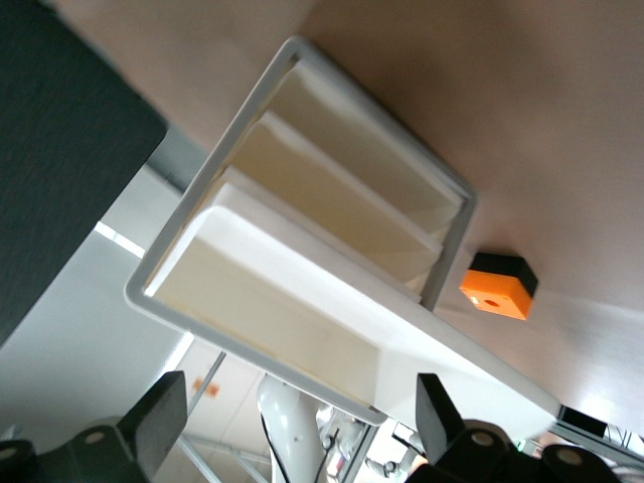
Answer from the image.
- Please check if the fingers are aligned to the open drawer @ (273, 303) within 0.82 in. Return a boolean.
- False
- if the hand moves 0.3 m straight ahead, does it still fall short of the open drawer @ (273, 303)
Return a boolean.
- False
